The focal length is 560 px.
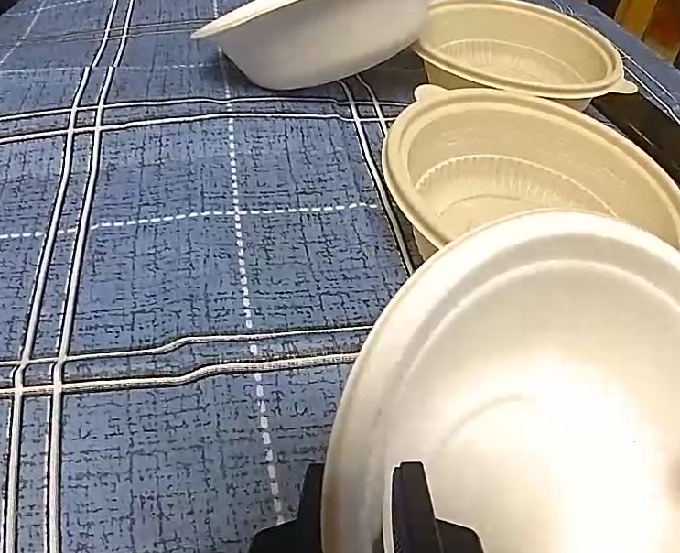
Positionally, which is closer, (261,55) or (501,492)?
(501,492)

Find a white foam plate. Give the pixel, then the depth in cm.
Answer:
[574,430], 14.2 cm

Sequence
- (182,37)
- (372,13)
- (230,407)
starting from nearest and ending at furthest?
(230,407), (372,13), (182,37)

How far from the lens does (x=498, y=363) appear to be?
0.14 m

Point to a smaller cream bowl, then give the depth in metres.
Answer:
(519, 50), 0.391 metres

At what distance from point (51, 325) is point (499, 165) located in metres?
0.22

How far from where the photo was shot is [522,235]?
121 millimetres

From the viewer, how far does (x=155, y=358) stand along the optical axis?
18.9 centimetres

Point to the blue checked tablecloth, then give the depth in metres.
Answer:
(70, 247), 0.223 metres

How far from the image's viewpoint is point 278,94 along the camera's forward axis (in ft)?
1.01

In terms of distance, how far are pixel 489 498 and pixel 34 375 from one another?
6.06 inches

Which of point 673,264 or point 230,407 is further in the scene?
point 230,407

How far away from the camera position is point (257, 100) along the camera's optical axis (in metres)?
0.30

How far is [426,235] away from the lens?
0.20 m

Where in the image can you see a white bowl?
[327, 14]

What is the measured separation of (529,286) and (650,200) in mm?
161

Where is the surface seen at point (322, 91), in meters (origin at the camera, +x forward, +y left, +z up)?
(0.320, 0.011, 0.109)

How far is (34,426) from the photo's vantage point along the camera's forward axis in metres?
0.16

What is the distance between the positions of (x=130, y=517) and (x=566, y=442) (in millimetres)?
129

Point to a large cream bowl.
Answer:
[537,174]

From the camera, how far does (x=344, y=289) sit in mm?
227

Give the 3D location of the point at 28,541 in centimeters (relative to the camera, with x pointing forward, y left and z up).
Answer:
(13.7, 9.5, -7.6)
